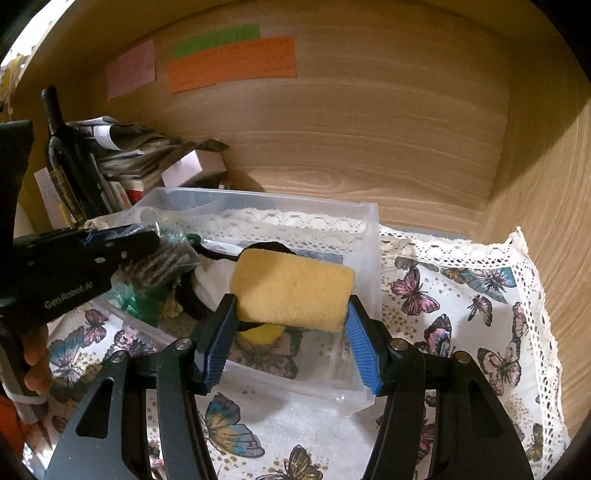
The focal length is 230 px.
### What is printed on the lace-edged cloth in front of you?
The cloth is printed with butterflies.

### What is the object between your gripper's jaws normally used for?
Washing and wiping things clean

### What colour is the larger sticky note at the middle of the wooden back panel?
The larger sticky note is orange.

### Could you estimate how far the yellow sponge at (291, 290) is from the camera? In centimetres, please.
11.3 centimetres

